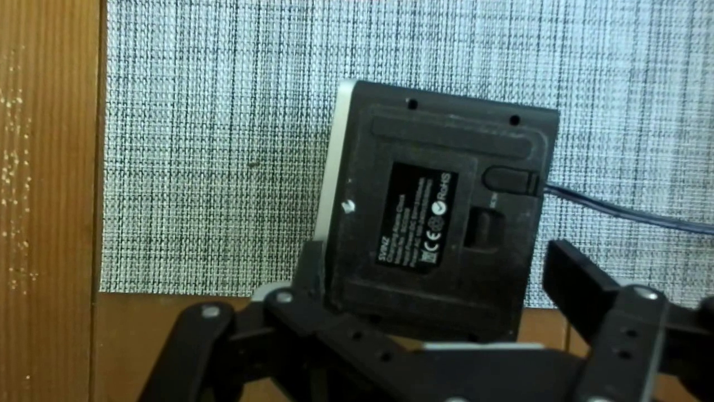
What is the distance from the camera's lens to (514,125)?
0.493 ft

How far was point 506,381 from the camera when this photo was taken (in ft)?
0.280

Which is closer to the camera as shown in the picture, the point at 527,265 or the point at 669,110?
the point at 527,265

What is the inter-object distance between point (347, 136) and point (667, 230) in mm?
187

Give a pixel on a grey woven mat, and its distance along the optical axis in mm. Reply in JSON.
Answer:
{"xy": [223, 139], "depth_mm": 208}

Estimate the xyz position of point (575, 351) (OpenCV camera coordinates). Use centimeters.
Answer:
(11.7, 8.0, 22.2)

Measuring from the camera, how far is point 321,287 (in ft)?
0.462

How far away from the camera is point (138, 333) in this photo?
0.215m

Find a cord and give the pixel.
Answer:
(625, 211)

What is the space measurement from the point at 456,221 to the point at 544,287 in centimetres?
4.7

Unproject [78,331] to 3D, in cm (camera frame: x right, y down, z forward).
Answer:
(-14.5, 6.6, 21.2)

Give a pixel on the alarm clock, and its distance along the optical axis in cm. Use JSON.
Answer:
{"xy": [440, 210], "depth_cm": 15.2}

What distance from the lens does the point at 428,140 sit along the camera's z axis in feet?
0.497

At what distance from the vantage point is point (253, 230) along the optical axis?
0.212 metres

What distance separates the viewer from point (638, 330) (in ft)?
0.302

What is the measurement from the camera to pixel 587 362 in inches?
3.14

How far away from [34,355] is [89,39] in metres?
0.163

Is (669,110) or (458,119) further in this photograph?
(669,110)

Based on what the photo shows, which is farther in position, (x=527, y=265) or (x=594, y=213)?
(x=594, y=213)

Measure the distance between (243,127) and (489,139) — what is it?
12.2 centimetres
